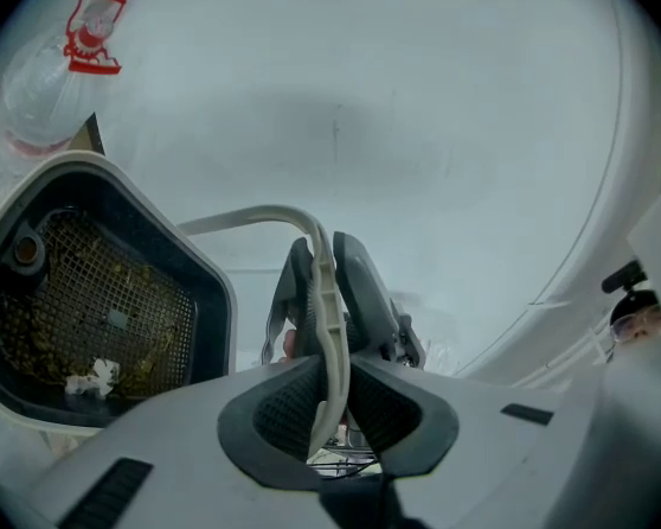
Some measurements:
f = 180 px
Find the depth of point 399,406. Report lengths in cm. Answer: 6.1 cm
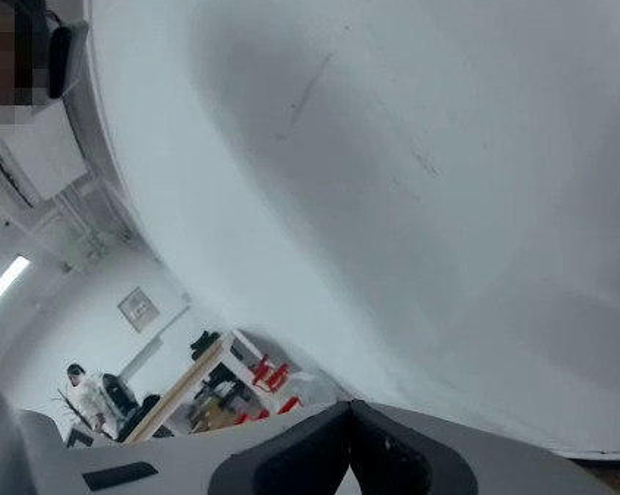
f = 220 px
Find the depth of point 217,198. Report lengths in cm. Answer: 52.2 cm
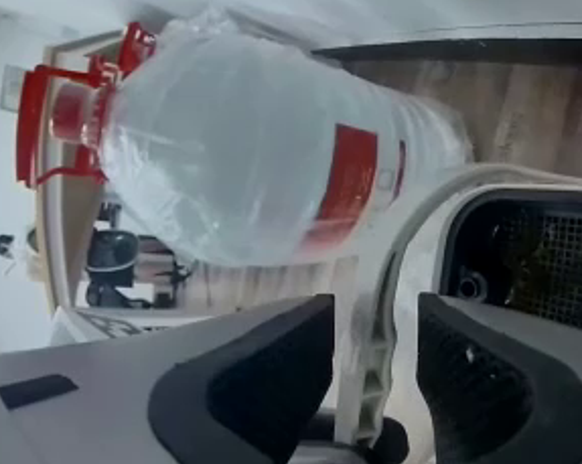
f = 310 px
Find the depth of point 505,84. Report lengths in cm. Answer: 31.8 cm
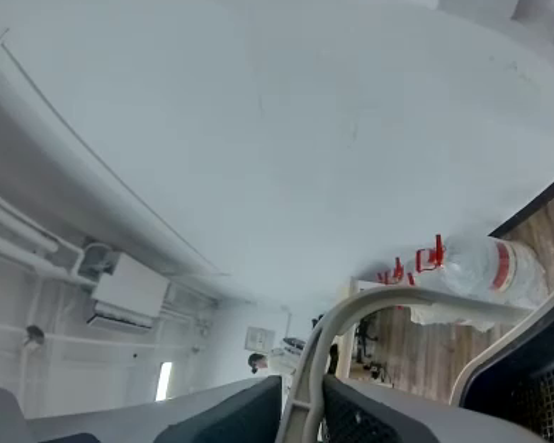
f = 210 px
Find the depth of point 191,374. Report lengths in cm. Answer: 320.6 cm
